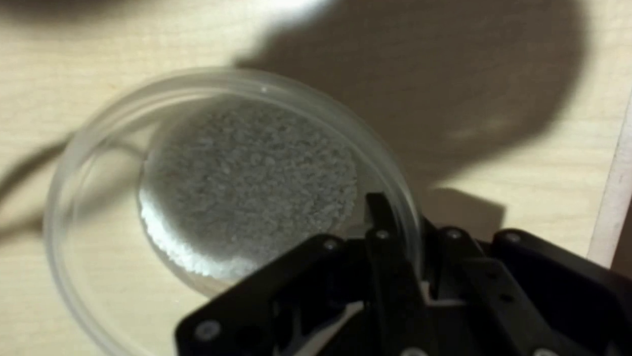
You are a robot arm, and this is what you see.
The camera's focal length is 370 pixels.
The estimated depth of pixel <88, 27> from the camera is 18.4 centimetres.
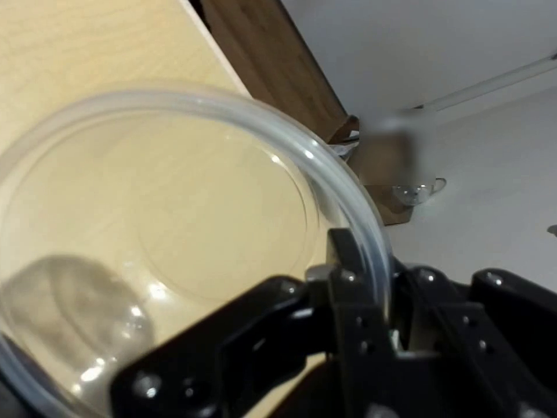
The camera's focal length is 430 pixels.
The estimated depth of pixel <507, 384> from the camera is 8.0 centimetres.
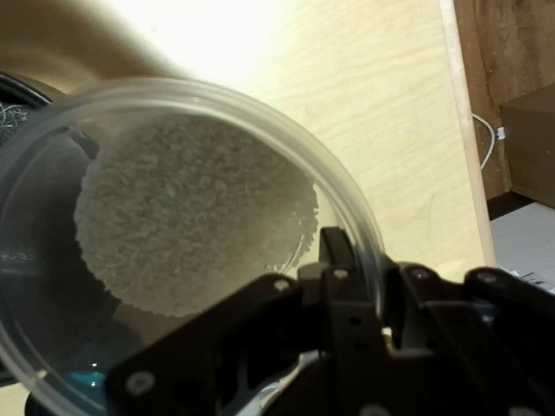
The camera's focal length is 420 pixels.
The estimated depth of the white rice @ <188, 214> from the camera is 18.1 centimetres.
